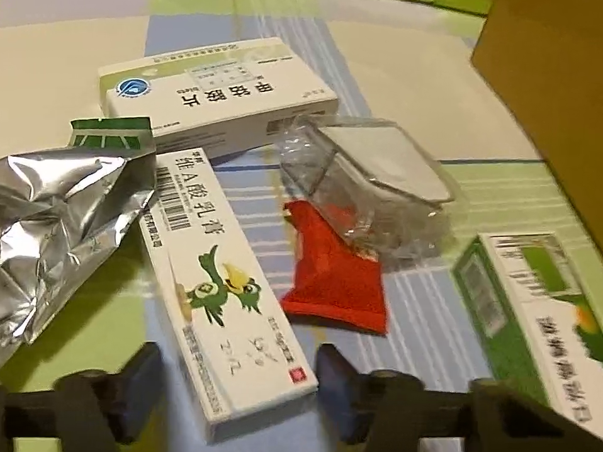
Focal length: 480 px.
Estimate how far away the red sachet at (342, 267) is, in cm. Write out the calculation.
Physical size ~ 3.7 cm
Endpoints: (296, 265), (381, 269)
Apparent size = sqrt((381 - 296)**2 + (269 - 265)**2) = 85 px
Distance from the camera = focal length * physical size / apparent size = 480 * 3.7 / 85 = 20.9 cm
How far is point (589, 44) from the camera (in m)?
0.22
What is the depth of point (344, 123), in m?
0.23
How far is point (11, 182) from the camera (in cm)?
16.6
